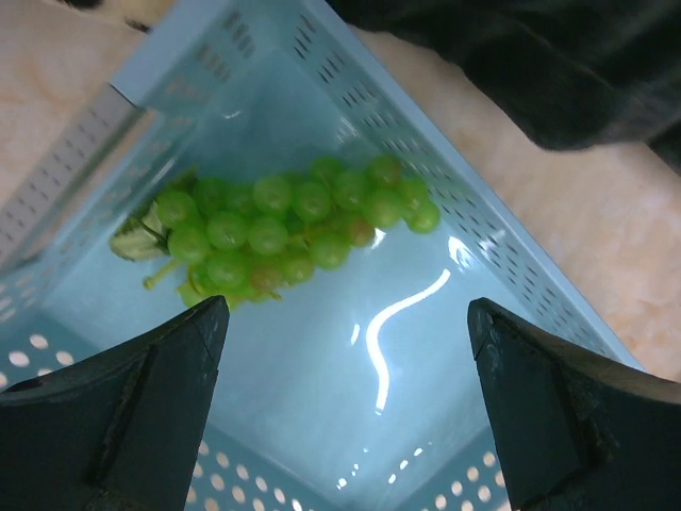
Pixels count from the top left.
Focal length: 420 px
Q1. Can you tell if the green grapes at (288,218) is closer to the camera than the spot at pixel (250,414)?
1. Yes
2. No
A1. 1

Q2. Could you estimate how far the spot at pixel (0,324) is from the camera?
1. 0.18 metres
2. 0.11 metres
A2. 1

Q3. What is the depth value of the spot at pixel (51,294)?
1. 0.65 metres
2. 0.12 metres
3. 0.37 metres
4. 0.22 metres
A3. 4

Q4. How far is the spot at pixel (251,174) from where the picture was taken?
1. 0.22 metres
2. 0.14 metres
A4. 1

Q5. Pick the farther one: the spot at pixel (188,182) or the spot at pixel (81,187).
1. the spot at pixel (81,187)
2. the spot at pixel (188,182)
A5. 2

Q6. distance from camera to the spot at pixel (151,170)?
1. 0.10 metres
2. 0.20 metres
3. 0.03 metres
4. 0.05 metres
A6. 2

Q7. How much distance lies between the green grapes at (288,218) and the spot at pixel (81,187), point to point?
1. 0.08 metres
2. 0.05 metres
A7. 1

